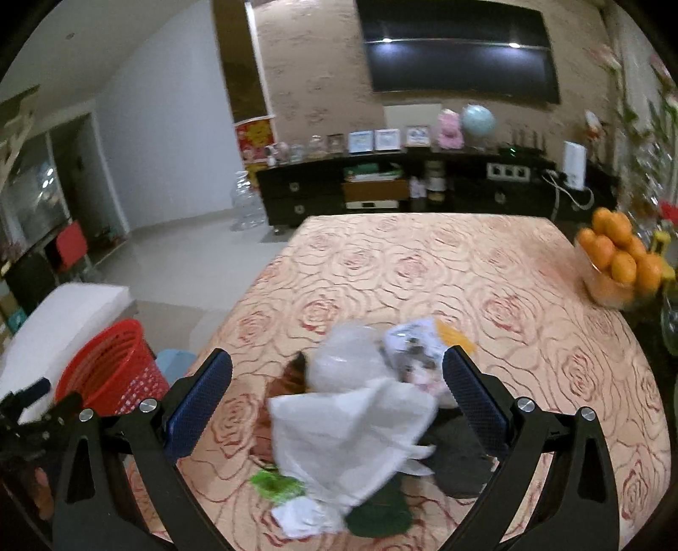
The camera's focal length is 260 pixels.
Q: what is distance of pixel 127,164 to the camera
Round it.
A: Roughly 2.2 m from the viewpoint.
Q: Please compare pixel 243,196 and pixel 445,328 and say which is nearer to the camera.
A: Pixel 445,328 is nearer.
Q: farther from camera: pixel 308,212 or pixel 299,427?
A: Pixel 308,212 sits farther back.
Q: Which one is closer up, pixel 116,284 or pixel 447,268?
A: Pretty sure it's pixel 447,268.
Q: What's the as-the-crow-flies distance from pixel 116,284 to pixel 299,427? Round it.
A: I'd say 2.4 m.
